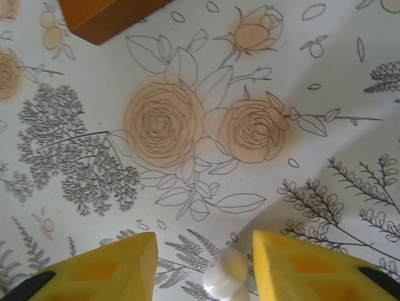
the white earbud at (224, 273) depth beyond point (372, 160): 20 mm
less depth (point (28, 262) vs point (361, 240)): Point (361, 240)
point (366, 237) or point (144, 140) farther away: Point (144, 140)
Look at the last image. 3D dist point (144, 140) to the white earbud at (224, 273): 70 mm
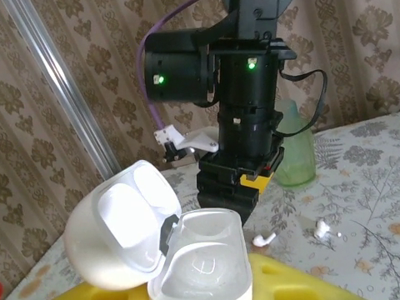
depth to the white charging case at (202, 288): 62 mm
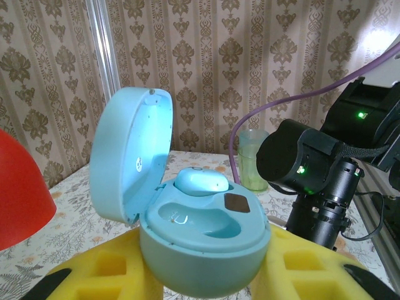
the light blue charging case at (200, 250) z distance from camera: 57 mm
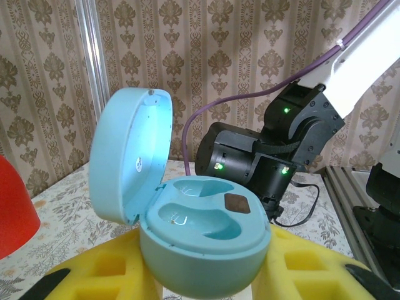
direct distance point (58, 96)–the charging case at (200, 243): 746 mm
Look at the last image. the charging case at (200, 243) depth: 58 mm
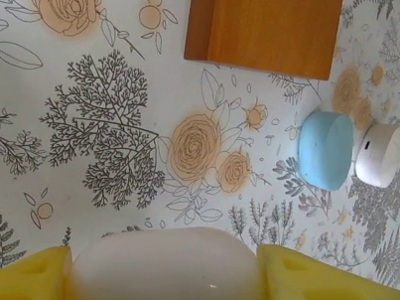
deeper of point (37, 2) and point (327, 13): Point (327, 13)
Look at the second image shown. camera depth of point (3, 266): 573 mm
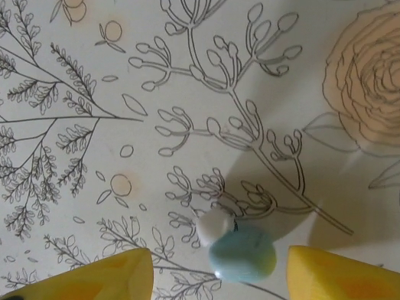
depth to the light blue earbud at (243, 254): 93 mm
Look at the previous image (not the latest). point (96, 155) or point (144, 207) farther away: Point (144, 207)
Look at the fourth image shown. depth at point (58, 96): 666 mm
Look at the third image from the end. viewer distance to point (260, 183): 306 mm
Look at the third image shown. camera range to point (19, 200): 204 mm
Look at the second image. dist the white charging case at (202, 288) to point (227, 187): 262 mm
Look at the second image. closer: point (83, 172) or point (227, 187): Point (227, 187)
